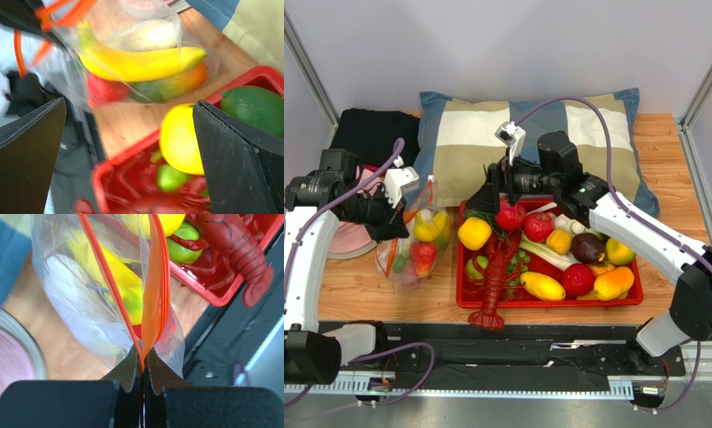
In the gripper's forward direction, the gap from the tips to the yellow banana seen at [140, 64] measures 0.085 m.
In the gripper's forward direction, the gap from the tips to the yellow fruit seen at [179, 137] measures 0.032 m.
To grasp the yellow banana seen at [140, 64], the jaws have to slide right.
